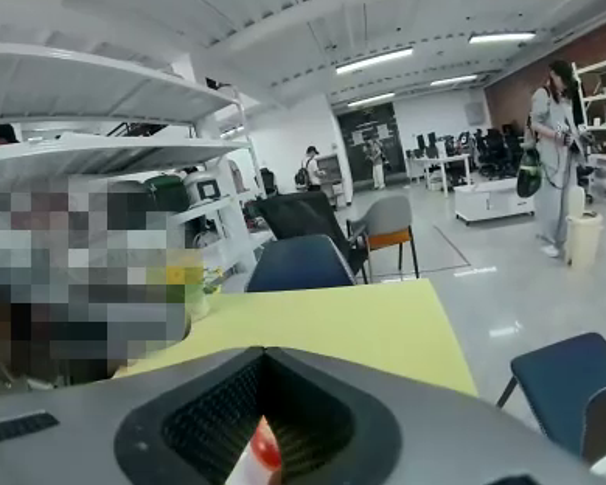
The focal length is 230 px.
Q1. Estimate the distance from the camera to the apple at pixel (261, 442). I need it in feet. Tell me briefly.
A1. Maybe 0.6 feet.

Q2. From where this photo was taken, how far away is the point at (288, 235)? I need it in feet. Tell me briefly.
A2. Roughly 4.5 feet.

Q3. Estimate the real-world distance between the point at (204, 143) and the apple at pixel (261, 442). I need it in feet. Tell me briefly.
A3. It comes to 5.2 feet.

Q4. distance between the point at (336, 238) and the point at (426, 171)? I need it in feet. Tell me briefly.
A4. Around 16.7 feet, point to point.

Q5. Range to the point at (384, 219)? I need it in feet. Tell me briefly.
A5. That's 5.3 feet.

